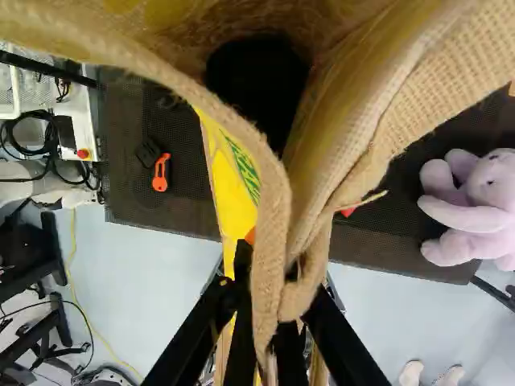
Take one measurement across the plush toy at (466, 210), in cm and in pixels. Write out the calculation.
True size ≈ 26.2 cm
Opposite edges: (466, 151), (466, 261)
Size in the image = 261 − 151 = 110 px
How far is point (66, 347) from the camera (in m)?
1.596
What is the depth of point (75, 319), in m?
1.552
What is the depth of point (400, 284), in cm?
133.2
